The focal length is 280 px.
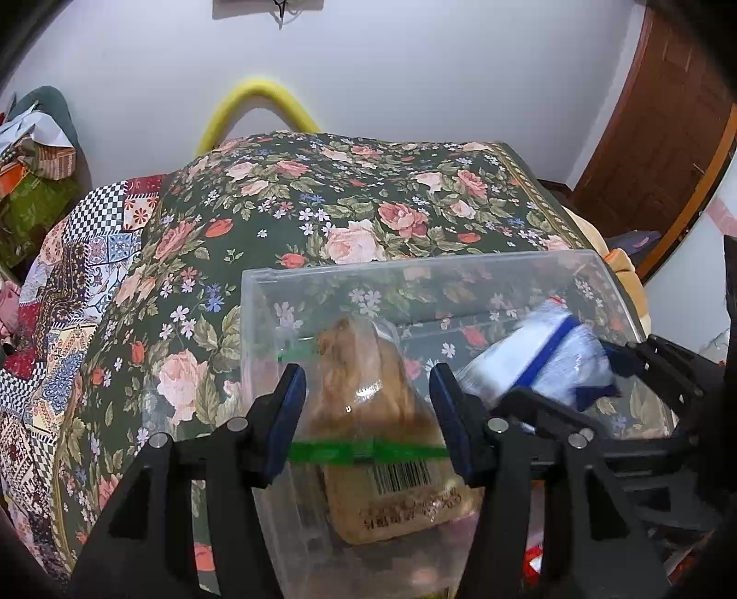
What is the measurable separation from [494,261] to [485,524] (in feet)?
0.451

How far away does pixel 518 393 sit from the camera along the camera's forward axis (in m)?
0.113

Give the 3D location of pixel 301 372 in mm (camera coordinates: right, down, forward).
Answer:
(-26, 30, 106)

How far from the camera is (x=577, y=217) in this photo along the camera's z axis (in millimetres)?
357

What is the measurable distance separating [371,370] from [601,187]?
220.0 cm

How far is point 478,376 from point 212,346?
6.81 inches

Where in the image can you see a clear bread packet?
(368, 401)

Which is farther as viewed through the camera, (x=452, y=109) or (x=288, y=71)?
(x=452, y=109)

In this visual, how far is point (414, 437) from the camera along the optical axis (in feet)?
0.383

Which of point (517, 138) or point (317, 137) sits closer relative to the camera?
point (317, 137)

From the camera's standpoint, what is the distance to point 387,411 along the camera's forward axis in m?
0.116

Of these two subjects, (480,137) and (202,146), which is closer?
(202,146)

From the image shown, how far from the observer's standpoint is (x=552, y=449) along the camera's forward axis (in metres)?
0.062

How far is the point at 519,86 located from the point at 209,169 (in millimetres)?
1542

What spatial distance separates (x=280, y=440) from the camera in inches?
2.97

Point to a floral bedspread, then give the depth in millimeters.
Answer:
(349, 202), 280 millimeters

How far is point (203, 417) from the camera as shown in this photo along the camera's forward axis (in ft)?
0.493

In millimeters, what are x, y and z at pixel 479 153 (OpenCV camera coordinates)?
(192, -251, 422)

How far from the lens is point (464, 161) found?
0.404 m

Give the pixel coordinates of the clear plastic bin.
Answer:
[460, 276]
